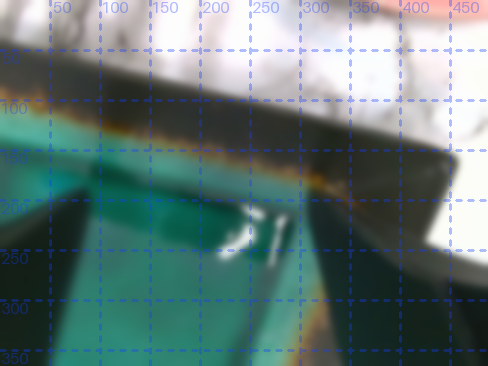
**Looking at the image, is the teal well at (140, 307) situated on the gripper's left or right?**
Left.

